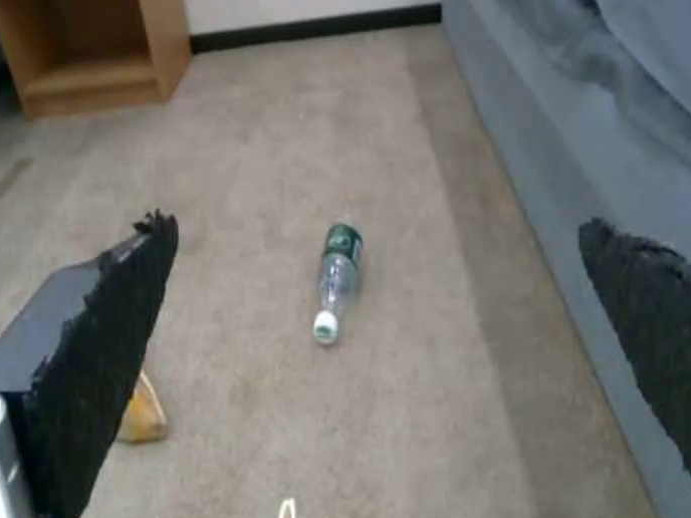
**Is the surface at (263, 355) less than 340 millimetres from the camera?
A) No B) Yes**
A) No

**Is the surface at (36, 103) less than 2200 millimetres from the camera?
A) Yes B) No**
A) Yes

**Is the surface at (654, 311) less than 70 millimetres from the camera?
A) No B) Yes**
A) No

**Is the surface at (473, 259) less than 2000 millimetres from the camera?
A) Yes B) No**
A) Yes

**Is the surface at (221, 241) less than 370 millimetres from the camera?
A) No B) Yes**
A) No

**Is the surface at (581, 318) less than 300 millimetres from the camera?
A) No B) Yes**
A) No

